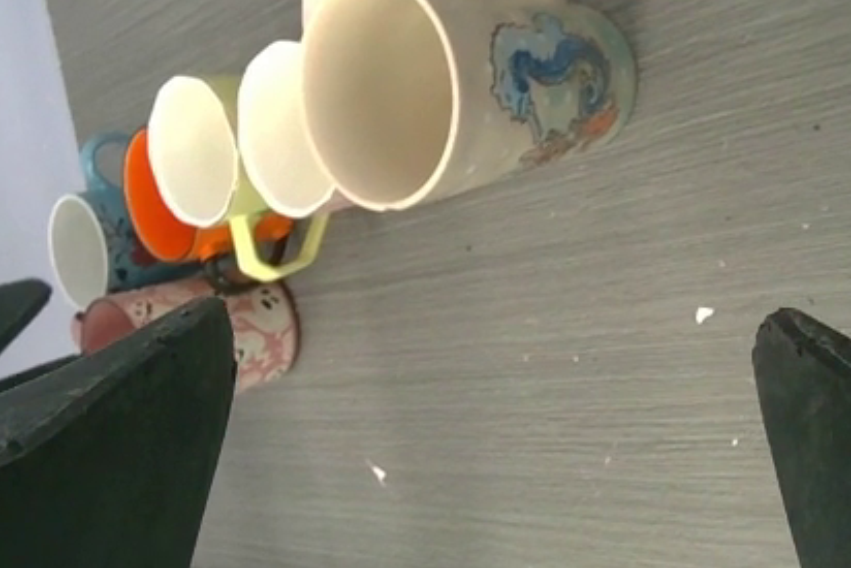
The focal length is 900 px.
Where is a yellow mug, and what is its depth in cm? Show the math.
Position in the image: (213, 199)
Endpoints: (166, 84), (285, 275)
Size in the image = sqrt((285 - 166)**2 + (275 - 84)**2) = 225 px
Physical size ~ 12.6 cm
Depth = focal length * physical size / size in the image = 900 * 12.6 / 225 = 50.4 cm
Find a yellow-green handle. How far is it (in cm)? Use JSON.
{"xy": [267, 271], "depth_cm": 48.9}
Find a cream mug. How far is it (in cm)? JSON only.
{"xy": [467, 83], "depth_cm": 32.5}
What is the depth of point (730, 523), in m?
0.437
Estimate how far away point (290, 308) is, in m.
0.630
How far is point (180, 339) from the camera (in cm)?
12.6
